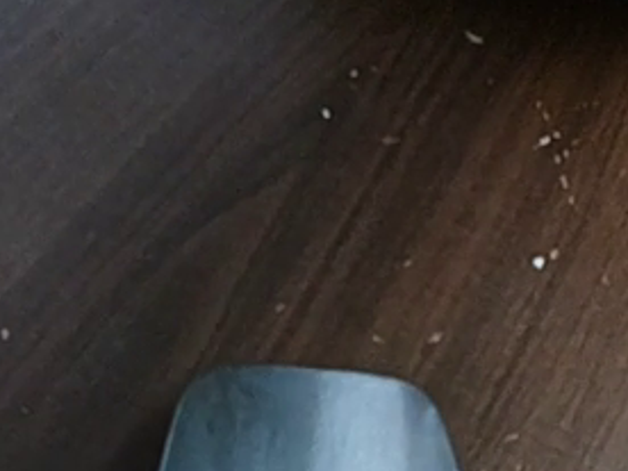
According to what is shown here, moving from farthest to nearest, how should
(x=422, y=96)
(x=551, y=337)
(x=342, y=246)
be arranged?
(x=422, y=96) → (x=342, y=246) → (x=551, y=337)

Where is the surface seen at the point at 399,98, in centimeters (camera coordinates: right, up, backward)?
(3.0, 4.8, -26.6)

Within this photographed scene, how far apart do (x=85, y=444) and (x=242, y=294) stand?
0.064 m

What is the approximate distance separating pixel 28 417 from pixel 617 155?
206 millimetres

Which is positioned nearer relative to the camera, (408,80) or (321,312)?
(321,312)

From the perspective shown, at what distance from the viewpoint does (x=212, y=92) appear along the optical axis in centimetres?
27.7

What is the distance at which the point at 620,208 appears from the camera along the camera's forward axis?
23.2cm

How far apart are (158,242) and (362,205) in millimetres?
66

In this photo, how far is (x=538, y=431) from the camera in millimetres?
194

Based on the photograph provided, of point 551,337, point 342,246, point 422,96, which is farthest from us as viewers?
point 422,96

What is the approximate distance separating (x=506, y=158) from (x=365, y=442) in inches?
5.65

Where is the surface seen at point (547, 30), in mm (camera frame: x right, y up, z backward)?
(89, 80, -281)

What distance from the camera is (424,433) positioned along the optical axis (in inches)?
5.34

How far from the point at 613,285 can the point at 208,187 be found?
13.2cm

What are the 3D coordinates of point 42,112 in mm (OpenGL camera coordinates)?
(-104, 49, -282)

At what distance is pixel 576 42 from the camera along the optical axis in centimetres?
27.6

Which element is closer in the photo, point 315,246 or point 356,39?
point 315,246

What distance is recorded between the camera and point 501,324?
0.699 feet

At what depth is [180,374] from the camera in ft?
0.701

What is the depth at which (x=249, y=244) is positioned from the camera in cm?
23.7

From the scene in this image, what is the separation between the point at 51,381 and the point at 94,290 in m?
0.032

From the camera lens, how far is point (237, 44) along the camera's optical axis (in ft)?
0.953

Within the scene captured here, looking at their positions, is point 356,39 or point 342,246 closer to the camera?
point 342,246
